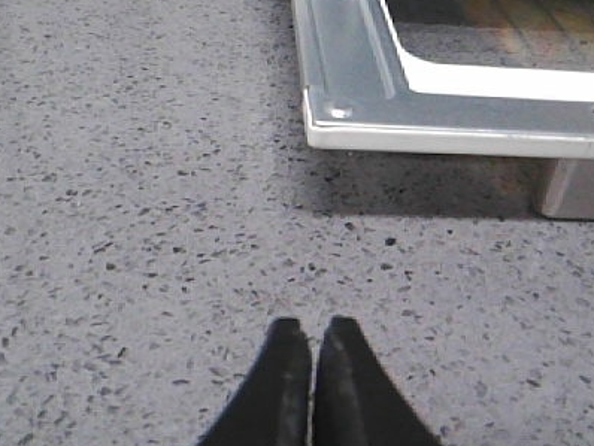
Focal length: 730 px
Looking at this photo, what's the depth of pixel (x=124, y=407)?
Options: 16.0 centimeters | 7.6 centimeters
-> 16.0 centimeters
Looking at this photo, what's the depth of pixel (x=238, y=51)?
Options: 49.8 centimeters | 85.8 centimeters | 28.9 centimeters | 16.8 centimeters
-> 28.9 centimeters
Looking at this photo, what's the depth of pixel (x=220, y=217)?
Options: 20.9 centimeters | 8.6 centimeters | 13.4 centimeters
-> 20.9 centimeters
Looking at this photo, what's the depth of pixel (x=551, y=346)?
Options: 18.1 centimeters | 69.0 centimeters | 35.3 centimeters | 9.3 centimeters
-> 18.1 centimeters
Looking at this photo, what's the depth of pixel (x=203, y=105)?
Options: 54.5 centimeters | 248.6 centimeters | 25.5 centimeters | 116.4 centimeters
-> 25.5 centimeters
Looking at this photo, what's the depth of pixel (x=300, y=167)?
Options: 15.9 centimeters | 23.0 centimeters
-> 23.0 centimeters
